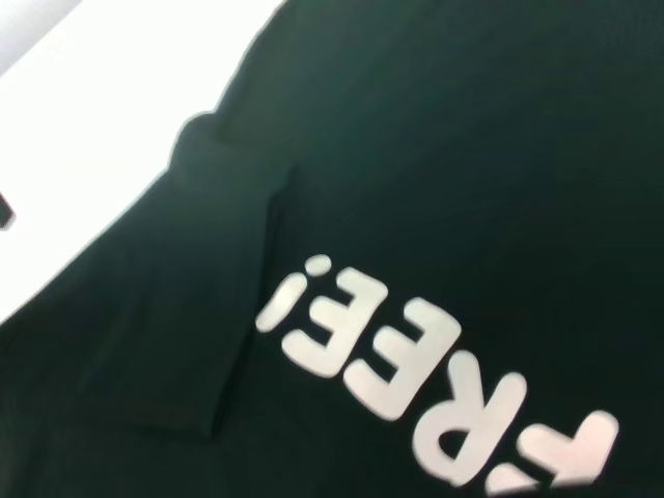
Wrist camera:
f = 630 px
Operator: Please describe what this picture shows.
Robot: The picture shows a close, slightly blurry view of a dark fabric item, apparently a shirt, with pale printed lettering, lying against a bright white background.
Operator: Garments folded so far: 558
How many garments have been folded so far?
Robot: So far, 558 garments have been folded.
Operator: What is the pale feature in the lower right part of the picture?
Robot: Printed lettering
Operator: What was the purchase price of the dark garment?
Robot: The photo cannot tell.
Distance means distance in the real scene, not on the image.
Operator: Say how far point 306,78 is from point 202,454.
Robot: Estimated: 25.5 cm.
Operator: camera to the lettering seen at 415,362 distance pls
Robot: Maybe 28.5 cm.
